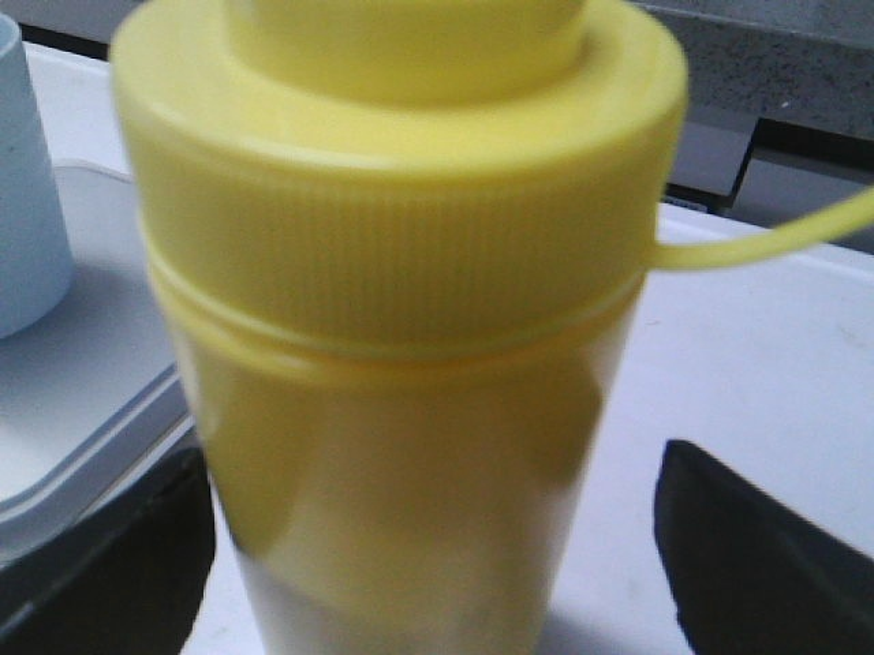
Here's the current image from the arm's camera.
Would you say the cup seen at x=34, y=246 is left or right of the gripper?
Left

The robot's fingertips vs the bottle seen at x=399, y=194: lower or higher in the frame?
Lower

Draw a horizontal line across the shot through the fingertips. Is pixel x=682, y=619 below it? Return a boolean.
True

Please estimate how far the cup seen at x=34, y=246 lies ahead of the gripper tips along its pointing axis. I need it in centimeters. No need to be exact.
Roughly 10 centimeters

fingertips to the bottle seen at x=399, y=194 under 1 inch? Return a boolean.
False

